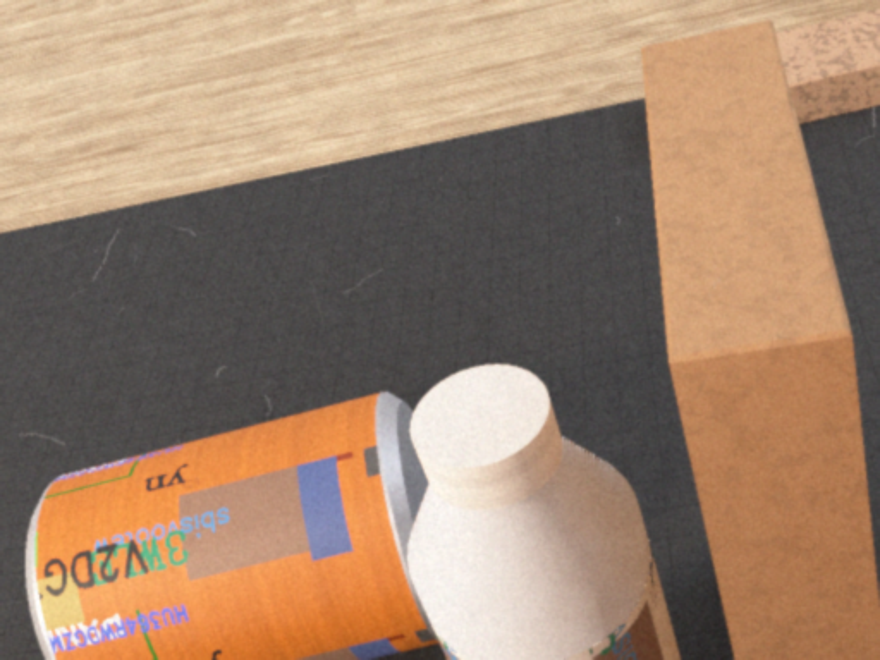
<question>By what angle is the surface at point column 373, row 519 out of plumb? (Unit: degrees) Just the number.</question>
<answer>49</answer>
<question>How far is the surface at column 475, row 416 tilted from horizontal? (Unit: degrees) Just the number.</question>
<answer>0</answer>
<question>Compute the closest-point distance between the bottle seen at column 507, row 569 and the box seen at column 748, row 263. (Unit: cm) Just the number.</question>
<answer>1.7</answer>
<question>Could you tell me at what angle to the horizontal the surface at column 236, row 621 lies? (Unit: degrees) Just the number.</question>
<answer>70</answer>
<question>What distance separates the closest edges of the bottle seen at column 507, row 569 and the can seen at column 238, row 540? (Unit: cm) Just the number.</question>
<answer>1.7</answer>
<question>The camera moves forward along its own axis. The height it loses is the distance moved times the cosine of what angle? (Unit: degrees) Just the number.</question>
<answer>52</answer>
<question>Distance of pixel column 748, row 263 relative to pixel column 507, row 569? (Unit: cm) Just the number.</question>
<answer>9.3</answer>
